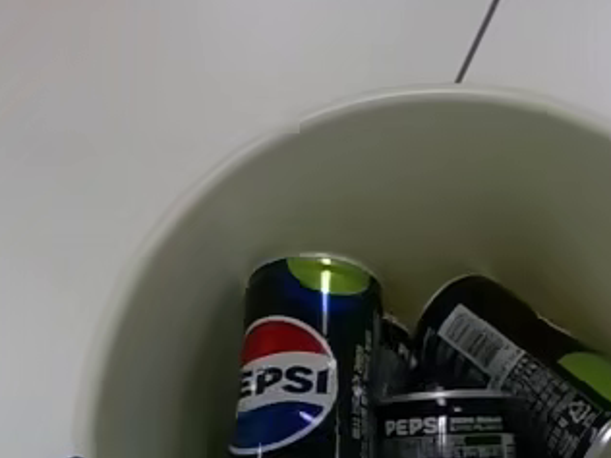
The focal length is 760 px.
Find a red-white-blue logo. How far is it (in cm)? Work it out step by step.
Location: (287, 379)
Endpoints: (280, 445), (295, 320)
Apparent size = √((295 − 280)² + (445 − 320)²) = 126 px
Physical size ≈ 4.3 cm
Distance from the camera = focal length × physical size / apparent size = 760 × 4.3 / 126 = 25.9 cm
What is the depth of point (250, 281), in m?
0.28
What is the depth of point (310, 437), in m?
0.24
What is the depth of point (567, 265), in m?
0.30
